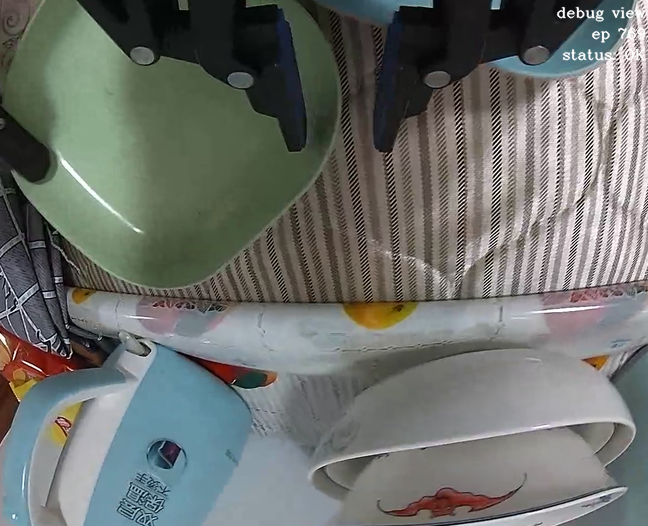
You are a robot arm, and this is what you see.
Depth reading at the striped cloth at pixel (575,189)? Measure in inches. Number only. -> 4.6
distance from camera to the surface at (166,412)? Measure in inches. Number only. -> 7.9
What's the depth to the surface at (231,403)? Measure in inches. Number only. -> 9.6
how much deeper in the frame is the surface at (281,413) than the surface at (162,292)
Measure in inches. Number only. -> 2.0
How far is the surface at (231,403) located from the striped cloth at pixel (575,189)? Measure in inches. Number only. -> 10.7
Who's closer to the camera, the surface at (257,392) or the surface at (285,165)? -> surface at (285,165)
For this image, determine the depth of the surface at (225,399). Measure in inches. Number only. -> 9.5
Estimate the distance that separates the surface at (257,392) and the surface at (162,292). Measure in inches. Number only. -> 4.4
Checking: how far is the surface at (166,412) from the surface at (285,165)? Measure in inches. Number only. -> 7.5
